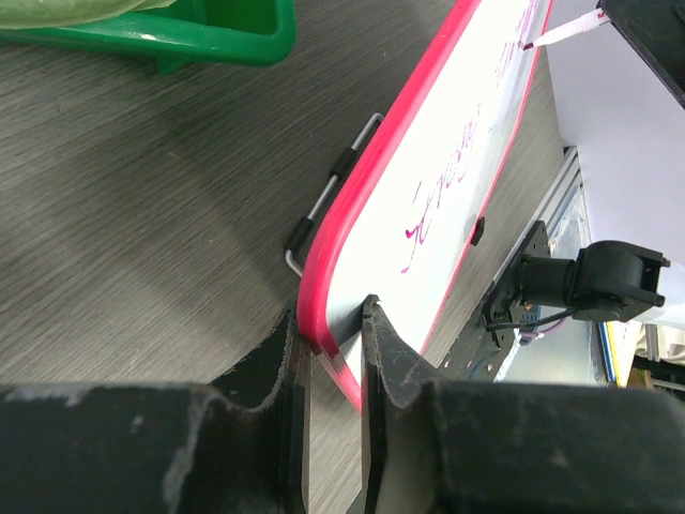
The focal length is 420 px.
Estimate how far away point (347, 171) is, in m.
0.32
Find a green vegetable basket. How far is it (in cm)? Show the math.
Location: (219, 31)
Edge pixels: (59, 46), (294, 26)
Apparent span = √((294 - 59)² + (46 - 26)²) = 236 px
Real span ≈ 10.4 cm
Depth = focal length × real span / apparent span = 420 × 10.4 / 236 = 18.5 cm
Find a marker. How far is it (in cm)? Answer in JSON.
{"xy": [595, 18], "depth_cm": 25.7}
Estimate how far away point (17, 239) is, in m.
0.18
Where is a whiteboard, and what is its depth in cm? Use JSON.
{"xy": [393, 236], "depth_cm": 14.8}
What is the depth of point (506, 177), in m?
0.53
